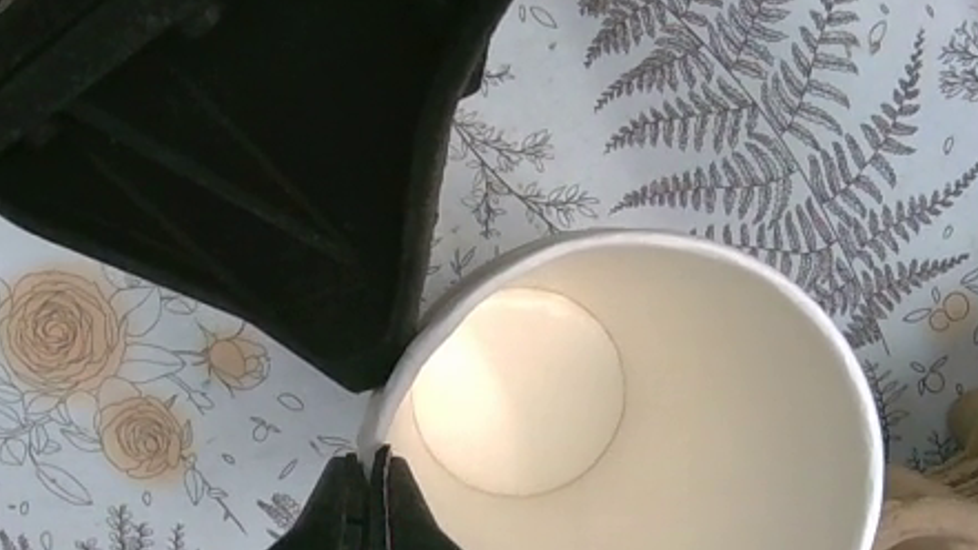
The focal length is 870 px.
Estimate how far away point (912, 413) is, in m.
0.274
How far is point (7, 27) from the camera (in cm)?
8.7
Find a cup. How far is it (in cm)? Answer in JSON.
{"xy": [630, 420], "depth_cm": 19.8}
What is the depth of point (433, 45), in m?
0.093
